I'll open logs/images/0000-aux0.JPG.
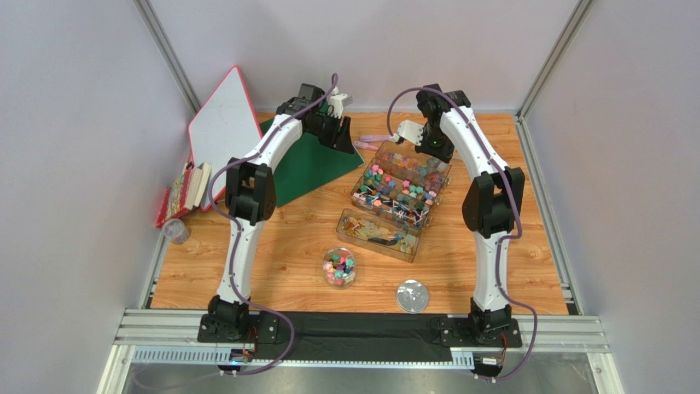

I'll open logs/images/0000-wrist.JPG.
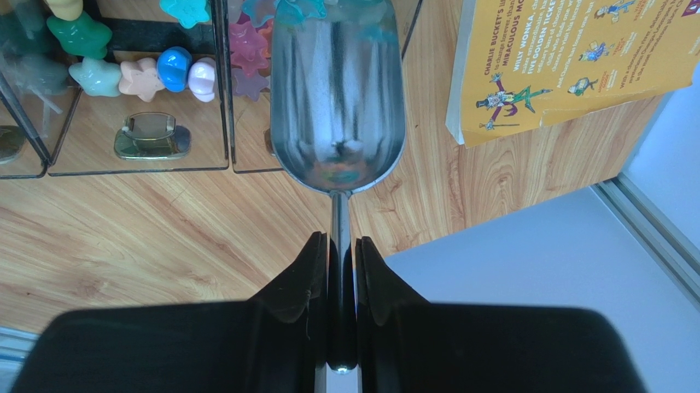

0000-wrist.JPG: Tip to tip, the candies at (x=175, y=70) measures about 0.024 metres.
